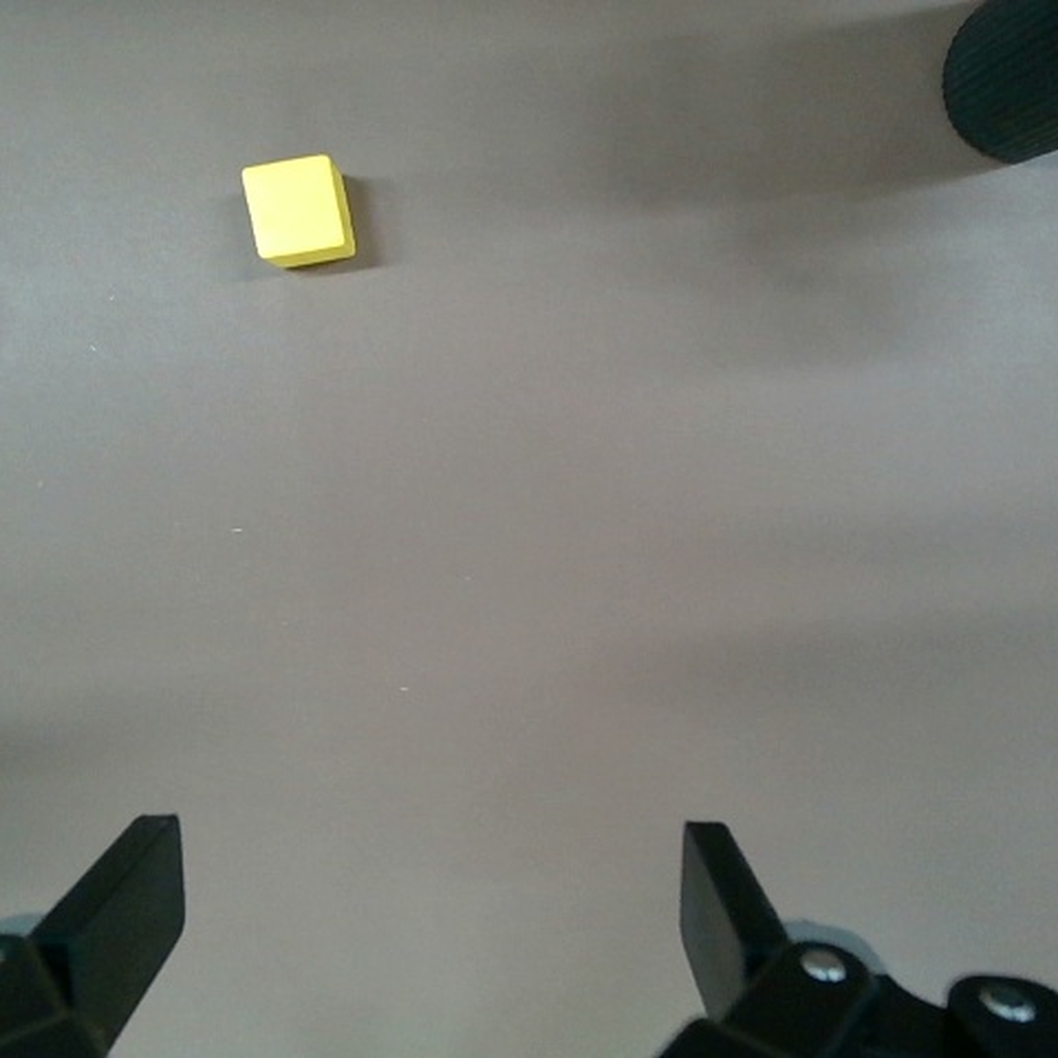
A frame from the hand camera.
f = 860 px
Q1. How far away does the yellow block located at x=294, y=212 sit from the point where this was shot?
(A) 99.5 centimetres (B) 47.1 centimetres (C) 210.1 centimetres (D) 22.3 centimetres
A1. (B) 47.1 centimetres

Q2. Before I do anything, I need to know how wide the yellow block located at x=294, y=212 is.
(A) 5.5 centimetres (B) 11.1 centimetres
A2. (A) 5.5 centimetres

